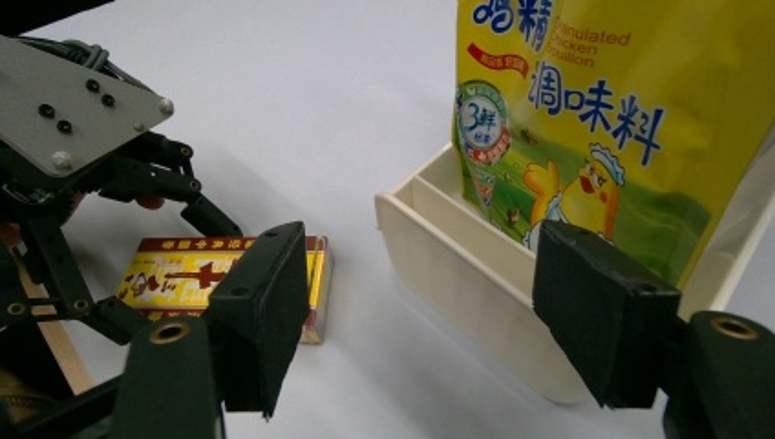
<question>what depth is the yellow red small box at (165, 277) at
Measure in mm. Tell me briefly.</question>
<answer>Close to 231 millimetres.</answer>
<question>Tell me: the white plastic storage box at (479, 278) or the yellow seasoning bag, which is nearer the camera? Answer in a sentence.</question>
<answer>Pretty sure it's the yellow seasoning bag.</answer>
